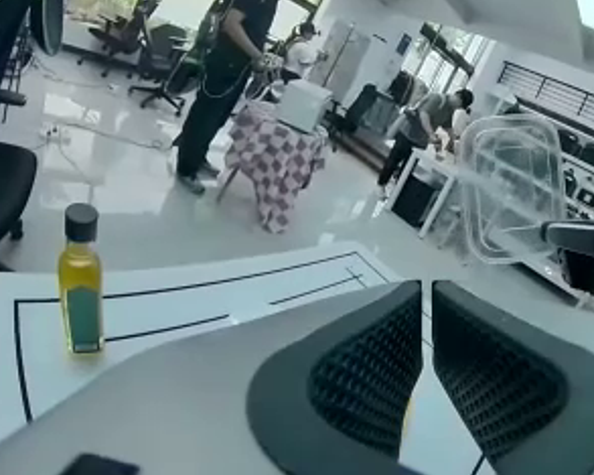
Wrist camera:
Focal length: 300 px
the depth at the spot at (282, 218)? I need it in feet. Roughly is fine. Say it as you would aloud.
eight feet
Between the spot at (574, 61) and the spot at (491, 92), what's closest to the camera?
the spot at (574, 61)
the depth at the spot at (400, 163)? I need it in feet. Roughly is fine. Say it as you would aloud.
twelve feet
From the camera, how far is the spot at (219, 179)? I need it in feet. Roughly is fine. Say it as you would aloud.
nine feet
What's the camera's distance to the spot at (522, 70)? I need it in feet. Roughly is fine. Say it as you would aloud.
twelve feet
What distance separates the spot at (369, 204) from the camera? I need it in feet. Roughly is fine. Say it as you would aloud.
twelve feet
